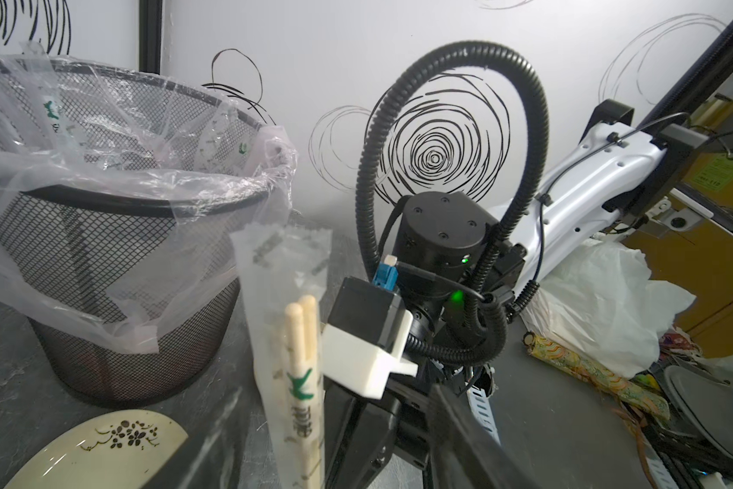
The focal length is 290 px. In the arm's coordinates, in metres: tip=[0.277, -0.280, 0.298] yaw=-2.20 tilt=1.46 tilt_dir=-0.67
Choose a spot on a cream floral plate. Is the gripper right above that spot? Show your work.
Cream floral plate: at (113, 450)
Spot straight below the gripper: (326, 414)
Offset right in the image ~ -0.127 m
Offset up in the image ~ 0.074 m (as if seen from straight overhead; perspective puts the point's pixel below the landing spot)
Image right, in the arm's axes = (cos(yaw), sin(yaw)) = (cos(-2.20), sin(-2.20)) = (-0.589, -0.808)
Image up, in the arm's axes = (-sin(yaw), cos(yaw)) = (0.808, -0.589)
Move = offset right * image right + offset up * image up = -0.127 * (-0.589, -0.808) + 0.074 * (0.808, -0.589) = (0.135, 0.059) m
Target = tip + move = (0.277, -0.280) + (0.135, 0.059) = (0.412, -0.221) m
Distance to move = sqrt(0.135**2 + 0.059**2) = 0.147 m
Lined up (within 0.02 m)? 0.147 >= 0.02, so no
